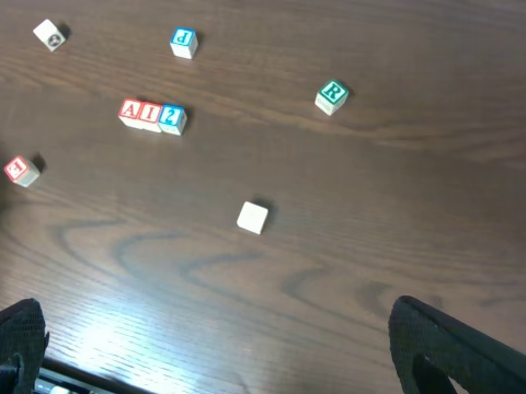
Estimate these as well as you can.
Sliding the pale block at (184, 39) toward the green-white block at (332, 94)? Push it left or right, as the camera sees it? Return JSON.
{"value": "right"}

With x increasing rightward, is the step dx from the image centre to the pale block at (184, 39) positive? Return JSON.
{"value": "no"}

